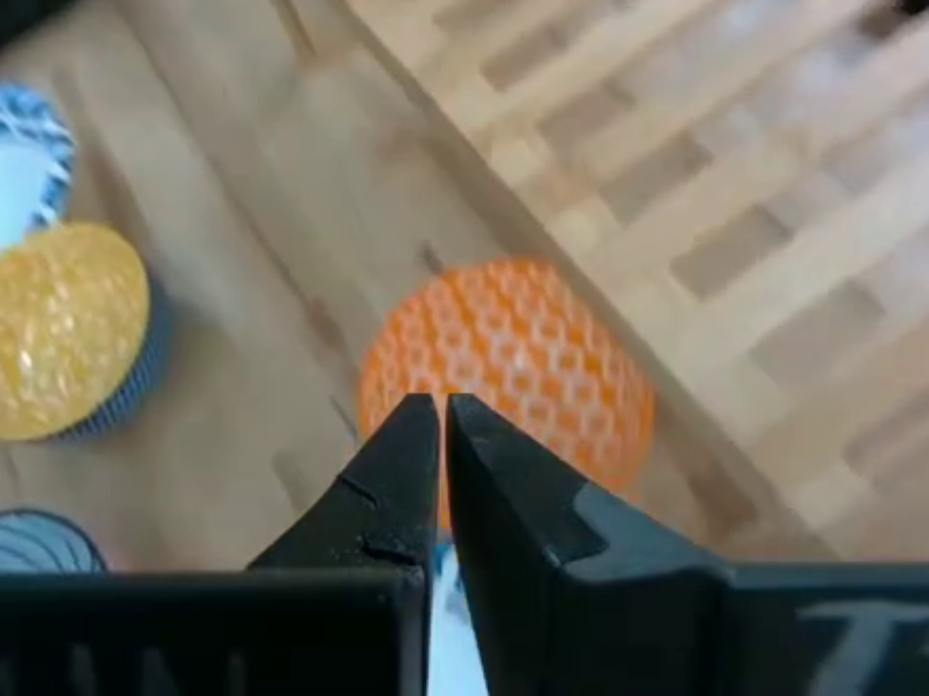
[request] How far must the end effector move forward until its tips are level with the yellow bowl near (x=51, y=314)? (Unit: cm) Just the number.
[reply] 26.9
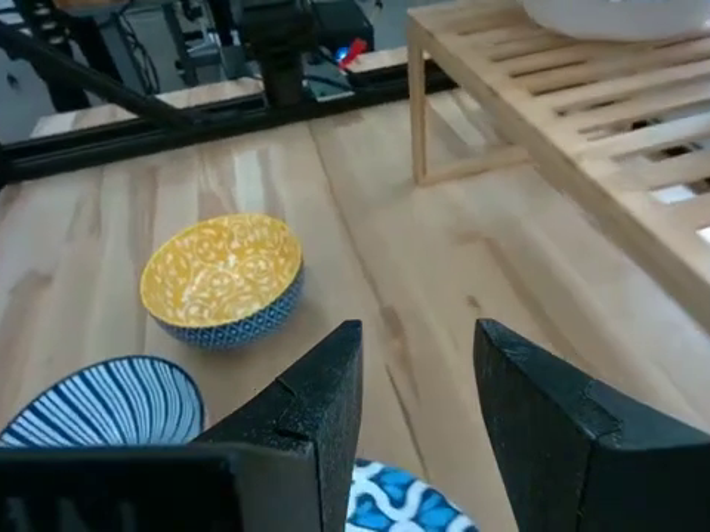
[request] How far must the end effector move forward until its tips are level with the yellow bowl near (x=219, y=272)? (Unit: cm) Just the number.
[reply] 28.3
